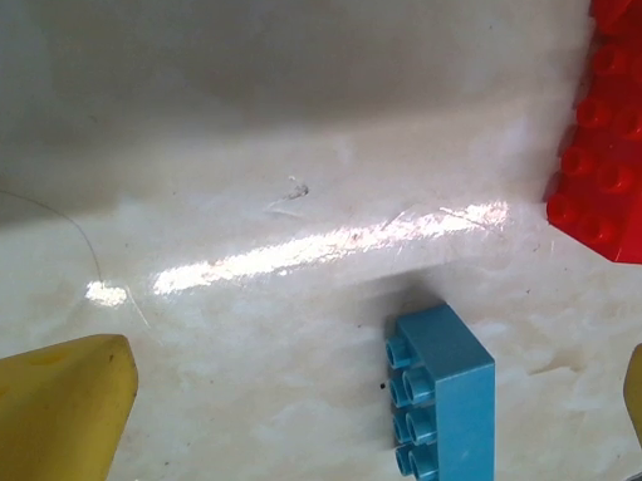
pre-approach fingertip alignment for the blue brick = right 1.7 centimeters / down 4.3 centimeters
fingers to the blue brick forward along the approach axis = 2.9 centimeters
